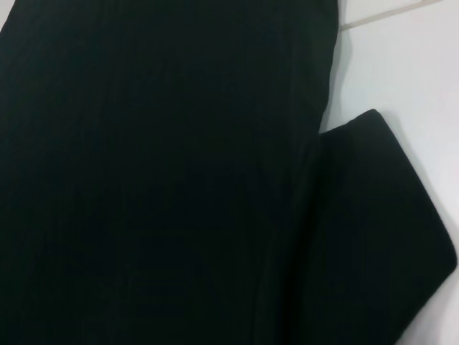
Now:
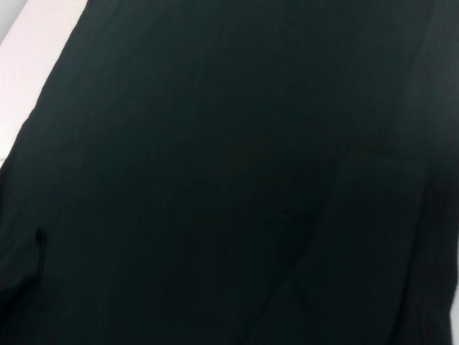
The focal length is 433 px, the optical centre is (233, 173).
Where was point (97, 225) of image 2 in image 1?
[20, 207]
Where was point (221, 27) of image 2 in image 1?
[124, 25]
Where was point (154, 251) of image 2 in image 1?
[64, 225]
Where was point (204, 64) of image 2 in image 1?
[110, 60]
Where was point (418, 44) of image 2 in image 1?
[263, 44]
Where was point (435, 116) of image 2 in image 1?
[267, 106]
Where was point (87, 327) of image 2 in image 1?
[11, 291]
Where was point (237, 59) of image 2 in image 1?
[135, 55]
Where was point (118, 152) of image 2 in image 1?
[38, 142]
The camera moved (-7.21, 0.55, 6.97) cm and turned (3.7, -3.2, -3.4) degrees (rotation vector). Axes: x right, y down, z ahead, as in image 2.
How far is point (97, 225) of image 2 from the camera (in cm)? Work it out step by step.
In image 1: (20, 207)
Lens distortion: small
With the camera's turn undone = (20, 207) rotated by (-3.7, 3.2, 3.4) degrees = (46, 222)
Parallax in x = 46 - 97 = -51 px
Pixels from centre = 46 - 233 = -187 px
Depth = (focal length * move right - pixels from centre * move ahead) / parallax = (433 * (-7.21) - (-187) * 6.97) / (-51) = (-3121.93 - (-1303.39)) / (-51) = -1818.54 / (-51) = 35.7 cm
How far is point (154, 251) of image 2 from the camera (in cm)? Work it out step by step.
In image 1: (64, 225)
Lens distortion: small
With the camera's turn undone = (64, 225) rotated by (-3.7, 3.2, 3.4) degrees = (86, 243)
Parallax in x = 86 - 154 = -68 px
Pixels from centre = 86 - 233 = -147 px
Depth = (focal length * move right - pixels from centre * move ahead) / parallax = (433 * (-7.21) - (-147) * 6.97) / (-68) = (-3121.93 - (-1024.59)) / (-68) = -2097.34 / (-68) = 30.8 cm
